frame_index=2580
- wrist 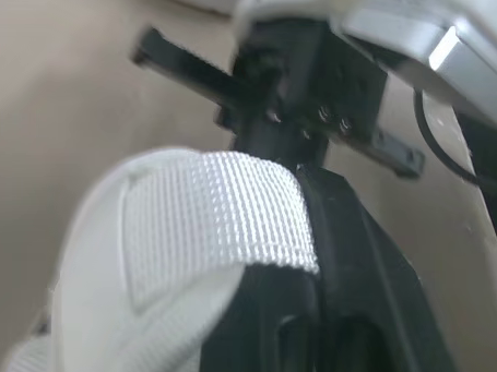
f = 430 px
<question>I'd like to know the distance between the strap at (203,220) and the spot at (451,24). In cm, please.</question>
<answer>About 7.2 centimetres.</answer>
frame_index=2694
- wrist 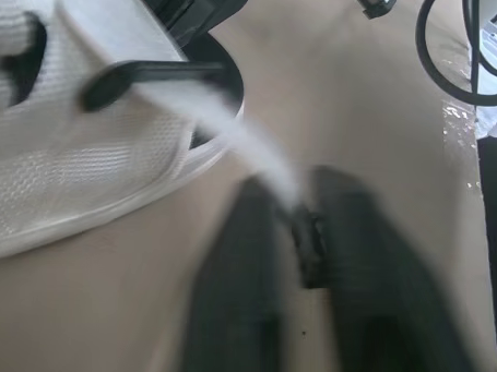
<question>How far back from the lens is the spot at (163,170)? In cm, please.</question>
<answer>About 12.4 centimetres.</answer>
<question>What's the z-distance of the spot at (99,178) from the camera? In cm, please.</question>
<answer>About 10.4 centimetres.</answer>
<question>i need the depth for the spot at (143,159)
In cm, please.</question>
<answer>About 11.2 centimetres.</answer>
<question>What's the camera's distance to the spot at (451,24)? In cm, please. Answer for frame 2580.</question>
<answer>About 9.2 centimetres.</answer>
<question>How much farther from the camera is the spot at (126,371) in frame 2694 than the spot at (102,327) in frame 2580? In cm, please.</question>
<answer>4.6 centimetres.</answer>
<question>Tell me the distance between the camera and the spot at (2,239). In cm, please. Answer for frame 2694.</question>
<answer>About 9.9 centimetres.</answer>
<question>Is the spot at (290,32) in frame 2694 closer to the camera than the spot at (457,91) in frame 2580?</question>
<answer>No.</answer>
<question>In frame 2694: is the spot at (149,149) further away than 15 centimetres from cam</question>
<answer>No.</answer>
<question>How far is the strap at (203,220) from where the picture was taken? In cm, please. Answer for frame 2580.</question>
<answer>About 6.1 centimetres.</answer>
